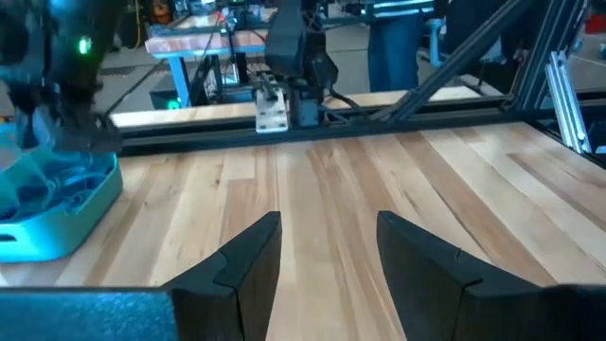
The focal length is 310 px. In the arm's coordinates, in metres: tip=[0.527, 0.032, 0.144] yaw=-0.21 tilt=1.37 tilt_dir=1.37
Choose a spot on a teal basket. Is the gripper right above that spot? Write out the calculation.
Teal basket: pixel (60, 188)
Where the gripper would land: below the image
Error right in the image ~ -0.297 m
Error up in the image ~ 0.202 m
Image right, in the arm's axes = (cos(yaw), sin(yaw)) = (cos(-0.21), sin(-0.21)) = (0.978, -0.208)
Image up, in the arm's axes = (-sin(yaw), cos(yaw)) = (0.208, 0.978)
Move = error right * image right + error up * image up = -0.297 * (0.978, -0.208) + 0.202 * (0.208, 0.978) = (-0.248, 0.259) m
Goal = tip + move = (0.527, 0.032) + (-0.248, 0.259) = (0.279, 0.291) m
Length of the move = sqrt((-0.248)**2 + 0.259**2) = 0.359 m
Lined up (within 0.02 m)? 0.359 >= 0.02, so no
